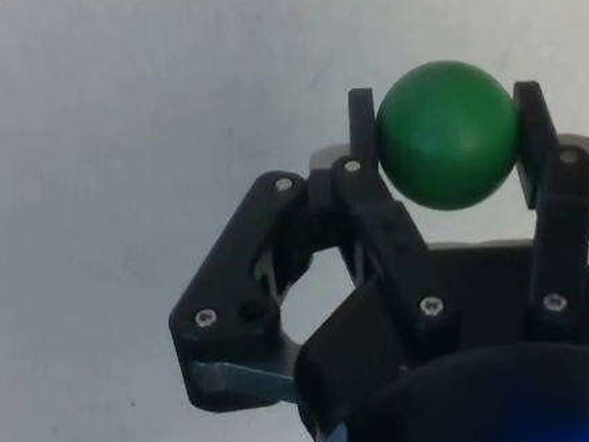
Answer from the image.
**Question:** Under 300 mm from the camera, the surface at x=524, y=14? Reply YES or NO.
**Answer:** NO

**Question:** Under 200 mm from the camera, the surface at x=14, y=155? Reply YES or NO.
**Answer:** NO

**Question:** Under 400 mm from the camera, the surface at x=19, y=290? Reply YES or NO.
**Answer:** NO

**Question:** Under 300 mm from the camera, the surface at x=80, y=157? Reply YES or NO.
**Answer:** NO

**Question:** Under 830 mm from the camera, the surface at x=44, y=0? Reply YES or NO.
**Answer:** YES

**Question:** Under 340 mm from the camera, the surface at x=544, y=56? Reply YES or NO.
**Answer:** NO

